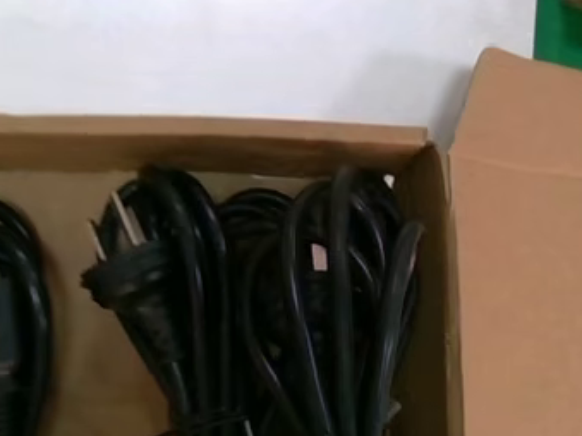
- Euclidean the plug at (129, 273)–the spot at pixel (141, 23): 0.11 m
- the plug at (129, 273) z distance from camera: 0.23 m
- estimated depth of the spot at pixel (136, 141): 0.23 m
